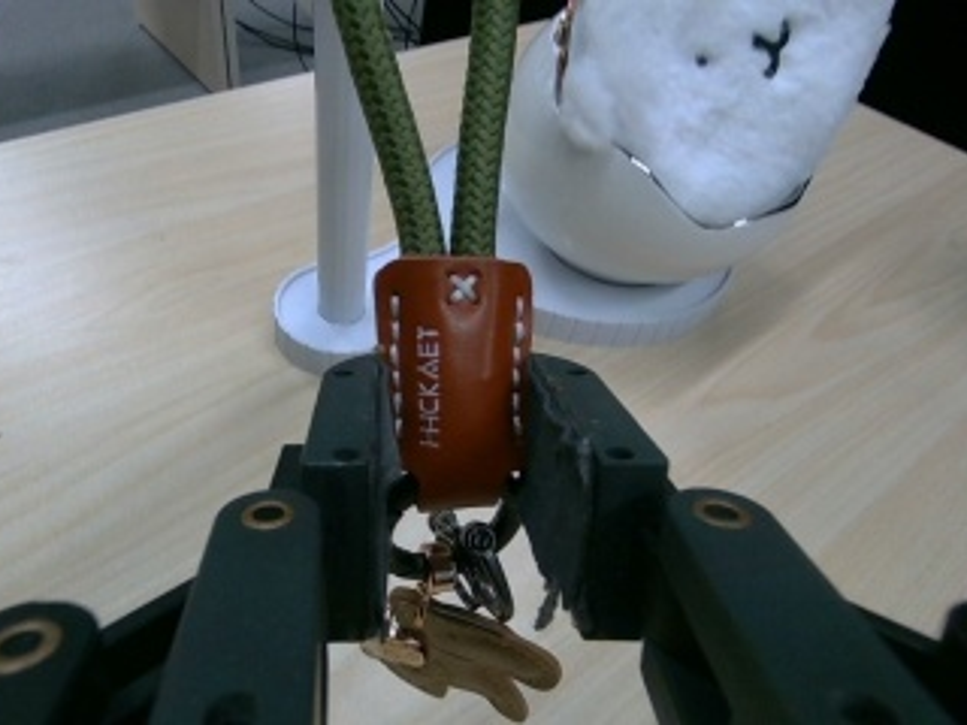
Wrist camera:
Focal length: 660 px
The physical width of the orange tag comes out to 0.7 inches.
Lengthwise, the orange tag comes in at around 1.4 inches.
